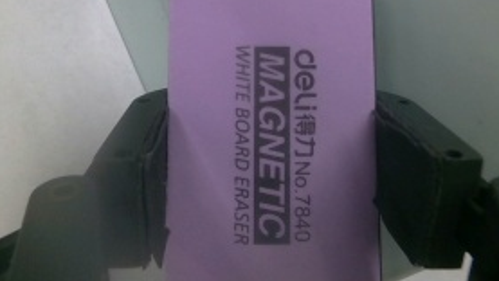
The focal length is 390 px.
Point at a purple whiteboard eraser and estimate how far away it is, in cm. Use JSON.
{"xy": [272, 251], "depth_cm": 8.4}
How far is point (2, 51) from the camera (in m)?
0.205
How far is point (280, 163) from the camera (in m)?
0.085
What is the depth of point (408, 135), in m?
0.075
